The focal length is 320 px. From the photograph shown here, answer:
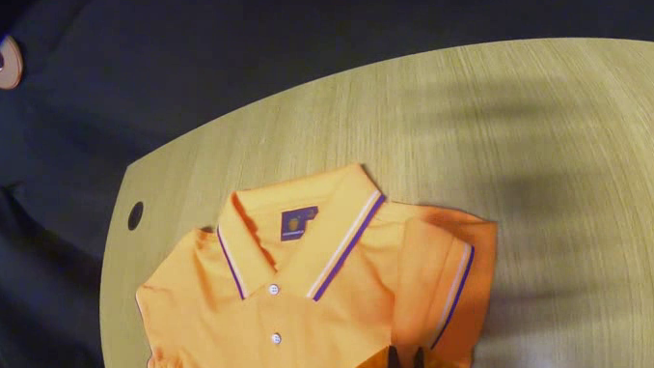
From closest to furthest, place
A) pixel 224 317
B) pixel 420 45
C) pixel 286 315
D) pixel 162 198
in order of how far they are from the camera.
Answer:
pixel 286 315, pixel 224 317, pixel 420 45, pixel 162 198

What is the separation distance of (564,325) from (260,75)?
1.375 ft

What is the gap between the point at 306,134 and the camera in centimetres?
33.6

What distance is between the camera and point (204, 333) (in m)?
0.275

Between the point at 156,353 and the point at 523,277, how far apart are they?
1.400 feet

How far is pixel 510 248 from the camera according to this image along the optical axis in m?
0.178

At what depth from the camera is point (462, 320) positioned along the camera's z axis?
0.165 meters

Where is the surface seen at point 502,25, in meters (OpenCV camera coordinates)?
(0.169, -0.202, 0.253)

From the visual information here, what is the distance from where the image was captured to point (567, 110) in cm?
20.4

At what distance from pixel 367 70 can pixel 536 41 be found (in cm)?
20.4

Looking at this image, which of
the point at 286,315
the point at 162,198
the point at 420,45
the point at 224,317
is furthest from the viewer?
the point at 162,198

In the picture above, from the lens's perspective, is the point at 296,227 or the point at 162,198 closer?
the point at 296,227

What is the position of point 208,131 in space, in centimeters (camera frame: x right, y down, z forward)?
(-18.7, -9.5, 45.7)

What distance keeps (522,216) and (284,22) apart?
30.0cm

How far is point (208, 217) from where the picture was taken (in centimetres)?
35.4

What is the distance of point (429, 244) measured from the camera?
0.587 ft

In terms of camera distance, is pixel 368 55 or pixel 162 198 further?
pixel 162 198

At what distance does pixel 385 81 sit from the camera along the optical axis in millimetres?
322

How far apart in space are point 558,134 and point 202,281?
15.01 inches

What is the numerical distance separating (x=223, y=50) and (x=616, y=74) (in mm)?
425

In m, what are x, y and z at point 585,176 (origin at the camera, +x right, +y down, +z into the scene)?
(0.190, -0.014, 0.172)

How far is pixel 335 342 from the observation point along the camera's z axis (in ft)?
0.657

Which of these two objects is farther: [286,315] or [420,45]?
[420,45]
